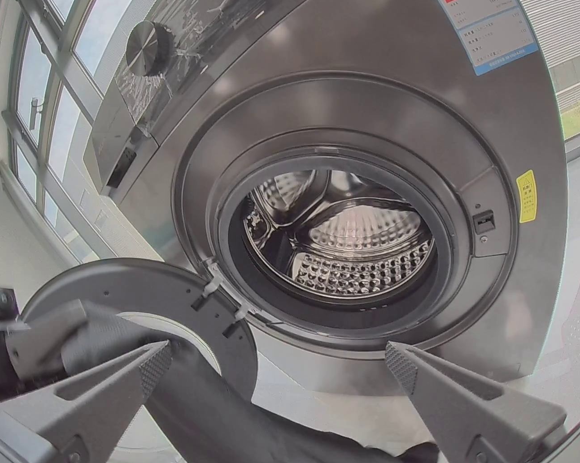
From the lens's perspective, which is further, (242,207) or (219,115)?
(242,207)

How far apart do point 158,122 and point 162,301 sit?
0.258m

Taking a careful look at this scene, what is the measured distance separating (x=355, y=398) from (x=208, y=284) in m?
0.508

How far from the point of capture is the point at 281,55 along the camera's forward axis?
0.161 metres

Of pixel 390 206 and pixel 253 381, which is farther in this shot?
pixel 390 206

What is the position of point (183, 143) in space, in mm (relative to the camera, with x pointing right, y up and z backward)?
(-121, 102, -240)

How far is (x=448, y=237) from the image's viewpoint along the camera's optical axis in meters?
0.219

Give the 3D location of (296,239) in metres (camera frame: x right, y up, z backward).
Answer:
(0.020, -0.024, -0.678)

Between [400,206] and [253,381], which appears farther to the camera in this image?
[400,206]

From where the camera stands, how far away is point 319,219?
61.5 centimetres

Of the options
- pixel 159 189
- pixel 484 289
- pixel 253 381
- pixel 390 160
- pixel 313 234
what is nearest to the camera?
pixel 390 160

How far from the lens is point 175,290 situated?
13.15 inches

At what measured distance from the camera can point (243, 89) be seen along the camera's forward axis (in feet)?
0.615

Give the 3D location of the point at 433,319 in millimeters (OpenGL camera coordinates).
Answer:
(207, -126, -296)

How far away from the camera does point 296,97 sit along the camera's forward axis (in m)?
0.186

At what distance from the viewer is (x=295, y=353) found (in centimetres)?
46.7

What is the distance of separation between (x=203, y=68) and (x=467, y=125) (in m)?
0.235

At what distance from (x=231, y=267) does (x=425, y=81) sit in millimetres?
339

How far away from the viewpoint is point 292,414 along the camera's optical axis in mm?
586

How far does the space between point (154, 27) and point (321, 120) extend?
18.7cm

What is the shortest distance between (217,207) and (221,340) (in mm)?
235

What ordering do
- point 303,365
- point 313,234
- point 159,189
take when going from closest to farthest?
point 159,189, point 303,365, point 313,234

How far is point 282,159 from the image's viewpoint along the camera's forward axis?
8.87 inches
